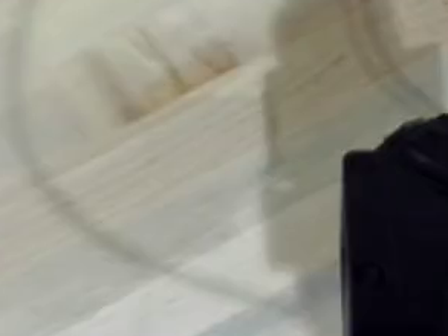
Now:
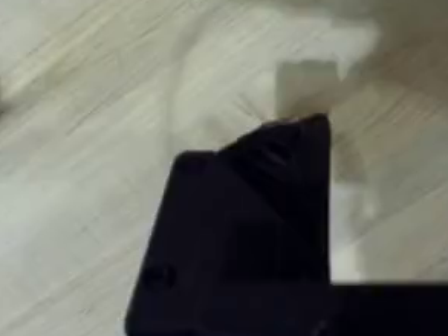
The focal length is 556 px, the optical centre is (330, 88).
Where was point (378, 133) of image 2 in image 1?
[307, 96]
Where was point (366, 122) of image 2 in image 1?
[294, 82]
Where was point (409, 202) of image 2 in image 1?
[332, 179]
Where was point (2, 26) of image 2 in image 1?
out of view
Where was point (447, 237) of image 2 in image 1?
hidden
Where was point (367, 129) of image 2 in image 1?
[295, 90]
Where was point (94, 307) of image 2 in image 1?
out of view
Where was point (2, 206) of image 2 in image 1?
out of view
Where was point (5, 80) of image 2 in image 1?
out of view
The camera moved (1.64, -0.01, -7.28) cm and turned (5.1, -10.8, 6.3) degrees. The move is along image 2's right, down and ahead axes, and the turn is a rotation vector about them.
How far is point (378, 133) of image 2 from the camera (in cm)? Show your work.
In image 1: (307, 96)
Lens distortion: small
Without the rotation = (307, 96) rotated by (-5.1, 10.8, -6.3) degrees = (416, 143)
Disparity in x = 416 - 378 = 38 px
Pixels from centre = 416 - 330 = 86 px
Depth = (focal length * move right - pixels from centre * move ahead) / disparity = (556 * 1.64 - 86 * (-7.28)) / 38 = (911.84 - (-626.08)) / 38 = 1537.92 / 38 = 40.5 cm
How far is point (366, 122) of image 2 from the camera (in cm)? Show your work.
In image 1: (294, 82)
Lens distortion: small
Without the rotation = (294, 82) rotated by (-5.1, 10.8, -6.3) degrees = (401, 130)
Disparity in x = 401 - 366 = 35 px
Pixels from centre = 401 - 330 = 71 px
Depth = (focal length * move right - pixels from centre * move ahead) / disparity = (556 * 1.64 - 71 * (-7.28)) / 35 = (911.84 - (-516.88)) / 35 = 1428.72 / 35 = 40.8 cm
